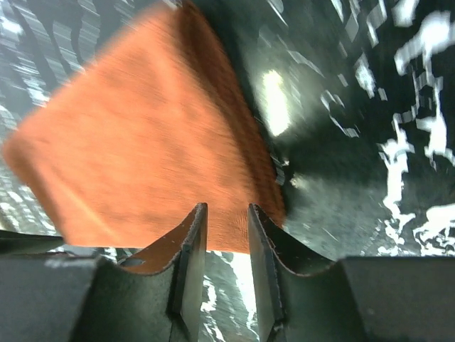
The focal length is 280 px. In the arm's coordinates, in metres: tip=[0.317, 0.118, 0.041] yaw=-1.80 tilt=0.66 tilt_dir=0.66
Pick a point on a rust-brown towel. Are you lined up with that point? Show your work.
Rust-brown towel: pixel (151, 135)
Going straight down, the gripper lands at: (243, 194)
Gap right in the picture: about -0.068 m
Gap up in the picture: about 0.025 m
Picture right, in the arm's axes = (cos(yaw), sin(yaw)) = (cos(-1.80), sin(-1.80)) = (-0.227, -0.974)
Picture up, in the arm's axes = (-sin(yaw), cos(yaw)) = (0.974, -0.227)
Move = gap right * picture right + gap up * picture up = -0.068 * (-0.227, -0.974) + 0.025 * (0.974, -0.227) = (0.040, 0.061) m
Target = tip + move = (0.317, 0.118) + (0.040, 0.061) = (0.357, 0.179) m
Length of the move = sqrt(0.040^2 + 0.061^2) = 0.073 m
Lined up (within 0.02 m)? 0.073 >= 0.02, so no
